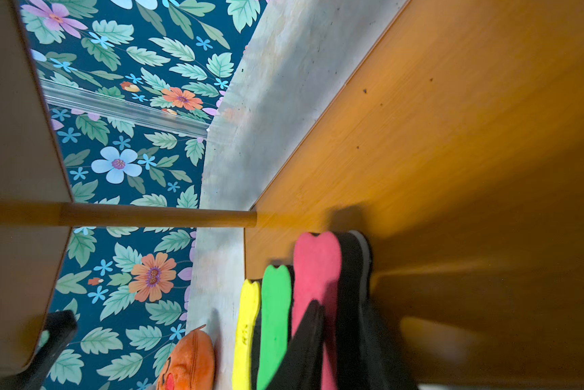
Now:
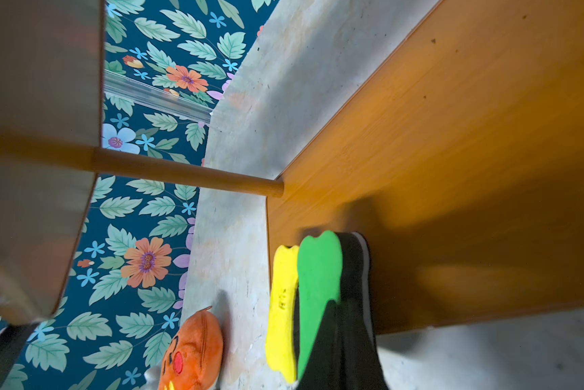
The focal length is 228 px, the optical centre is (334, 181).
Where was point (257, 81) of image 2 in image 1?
[241, 102]
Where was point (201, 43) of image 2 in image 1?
[191, 66]
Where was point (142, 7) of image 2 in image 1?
[132, 37]
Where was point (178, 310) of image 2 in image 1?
[184, 322]
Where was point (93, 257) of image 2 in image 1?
[102, 275]
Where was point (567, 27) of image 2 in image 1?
[463, 95]
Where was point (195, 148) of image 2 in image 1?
[194, 163]
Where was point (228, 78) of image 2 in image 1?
[221, 95]
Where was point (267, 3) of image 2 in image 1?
[249, 24]
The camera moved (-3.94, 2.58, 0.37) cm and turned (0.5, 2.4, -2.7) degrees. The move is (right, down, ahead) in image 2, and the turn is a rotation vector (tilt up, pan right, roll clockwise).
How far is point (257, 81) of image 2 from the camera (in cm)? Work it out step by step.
Match in image 1: (241, 102)
Lens distortion: small
Without the rotation = (241, 102) rotated by (-0.5, -2.4, 2.7) degrees = (234, 98)
Parallax in x = 234 - 257 = -23 px
Pixels from centre = 234 - 334 = -100 px
Depth = (focal length · move right - pixels from centre · move ahead) / parallax = (228 · (-3.94) - (-100) · 0.37) / (-23) = (-898.32 - (-37)) / (-23) = -861.32 / (-23) = 37.4 cm
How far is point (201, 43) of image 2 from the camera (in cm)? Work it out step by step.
Match in image 1: (191, 66)
Lens distortion: small, but non-square pixels can throw off triangulation
Estimated depth ≈ 47.6 cm
